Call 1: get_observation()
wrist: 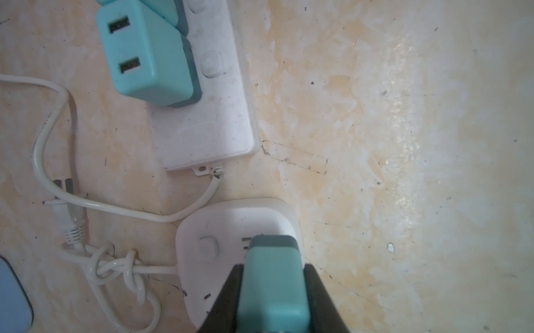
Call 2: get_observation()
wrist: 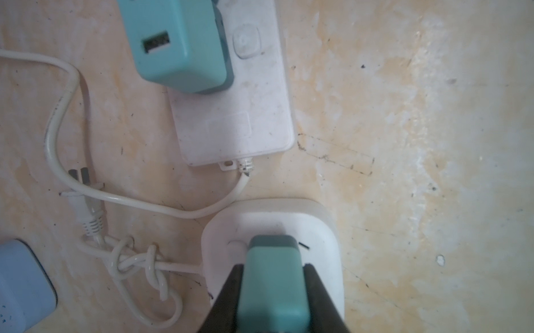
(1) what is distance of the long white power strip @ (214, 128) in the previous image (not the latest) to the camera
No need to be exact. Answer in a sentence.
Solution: The distance from the camera to the long white power strip @ (214, 128) in the previous image (not the latest) is 14 cm.
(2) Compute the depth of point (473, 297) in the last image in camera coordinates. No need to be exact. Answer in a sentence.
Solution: From the lens, point (473, 297) in the last image is about 13 cm away.
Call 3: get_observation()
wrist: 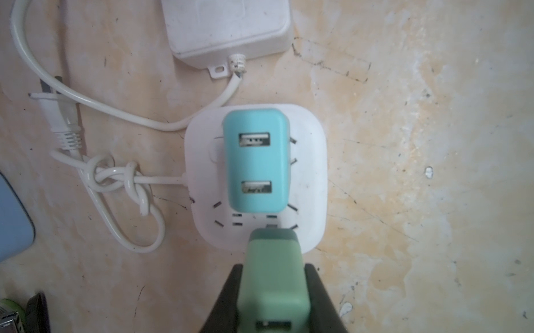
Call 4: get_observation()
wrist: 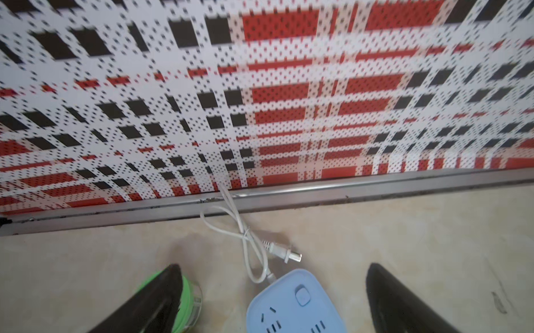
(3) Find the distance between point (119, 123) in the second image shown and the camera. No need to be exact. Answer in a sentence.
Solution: In camera coordinates, point (119, 123) in the second image shown has a depth of 18 cm.
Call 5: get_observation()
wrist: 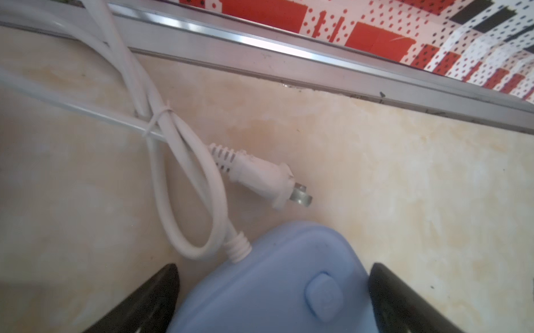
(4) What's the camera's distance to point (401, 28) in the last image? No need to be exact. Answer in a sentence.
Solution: From where the picture was taken, point (401, 28) in the last image is about 17 cm away.
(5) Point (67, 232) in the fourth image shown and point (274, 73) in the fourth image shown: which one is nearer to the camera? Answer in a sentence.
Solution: Between point (67, 232) in the fourth image shown and point (274, 73) in the fourth image shown, the one closer to the camera is point (274, 73) in the fourth image shown.
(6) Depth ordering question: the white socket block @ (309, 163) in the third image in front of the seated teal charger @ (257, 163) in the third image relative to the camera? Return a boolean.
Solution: False
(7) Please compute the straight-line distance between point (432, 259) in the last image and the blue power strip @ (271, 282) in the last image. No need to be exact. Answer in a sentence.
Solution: Measured in 3D, the distance from point (432, 259) in the last image to the blue power strip @ (271, 282) in the last image is 14 cm.
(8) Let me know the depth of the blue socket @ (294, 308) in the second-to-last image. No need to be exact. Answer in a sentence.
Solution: The blue socket @ (294, 308) in the second-to-last image appears at a camera distance of 22 cm.
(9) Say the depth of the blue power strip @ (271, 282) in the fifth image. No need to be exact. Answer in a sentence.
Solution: The z-distance from the camera to the blue power strip @ (271, 282) in the fifth image is 8 cm.
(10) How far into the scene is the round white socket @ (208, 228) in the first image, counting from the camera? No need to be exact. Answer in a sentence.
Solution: The distance from the camera to the round white socket @ (208, 228) in the first image is 15 cm.
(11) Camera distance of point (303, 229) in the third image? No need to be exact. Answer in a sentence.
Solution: The depth of point (303, 229) in the third image is 13 cm.
